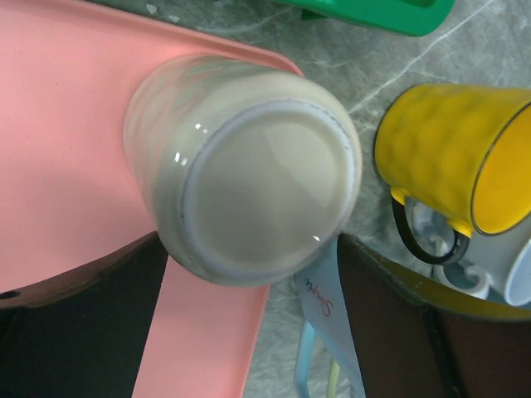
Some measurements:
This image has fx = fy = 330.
> From the camera's view, which way, right or left, would the mug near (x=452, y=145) need to slide to meet the gripper?
left
> Suppose the mug gets bumped leftward in the photo. Does that move it toward the centre?
yes
